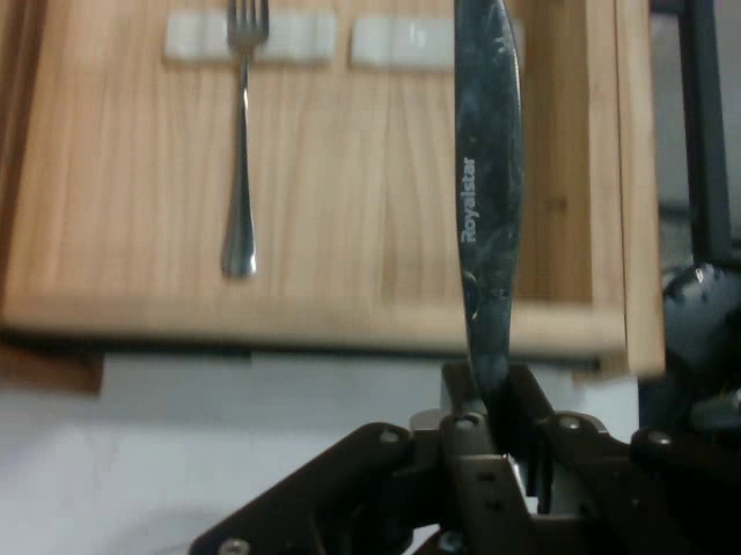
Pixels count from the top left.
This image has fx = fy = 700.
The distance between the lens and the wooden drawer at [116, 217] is 45.1 centimetres.
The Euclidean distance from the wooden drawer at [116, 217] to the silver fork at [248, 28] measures 15.2 centimetres.
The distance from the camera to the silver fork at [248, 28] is 46.8 centimetres.
